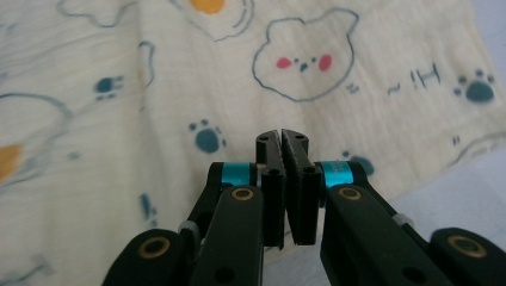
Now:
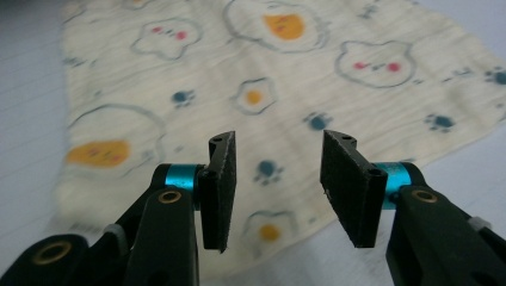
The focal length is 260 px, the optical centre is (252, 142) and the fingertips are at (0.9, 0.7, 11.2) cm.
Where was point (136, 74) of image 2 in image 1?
[58, 48]
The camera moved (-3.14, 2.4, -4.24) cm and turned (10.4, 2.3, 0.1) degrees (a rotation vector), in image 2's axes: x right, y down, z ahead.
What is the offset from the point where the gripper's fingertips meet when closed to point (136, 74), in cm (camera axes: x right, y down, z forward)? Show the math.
In image 1: (58, 48)
Lens distortion: small
With the camera's turn undone = (58, 48) rotated by (-10.4, -2.3, -0.1) degrees = (51, 97)
Parallax in x = 51 − 136 = -85 px
Pixels from centre = 51 − 252 = -201 px
Depth = (focal length × move right − pixels from centre × move ahead) / parallax = (260 × (-3.14) − (-201) × (-4.24)) / (-85) = (-816.4 − 852.24) / (-85) = -1668.64 / (-85) = 19.6 cm
Right of the camera = (x − centre x) × depth / focal length = (136 − 252) × 19.6 / 260 = -8.7 cm
Down from the camera = (y − centre y) × depth / focal length = (74 − 142) × 19.6 / 260 = -5.1 cm
From the fingertips = (right, down, depth) − fingertips = (-8.7, -5.1, 19.6) − (0.9, 0.7, 11.2) = (-9.6, -5.8, 8.4) cm
Between the fingers? no
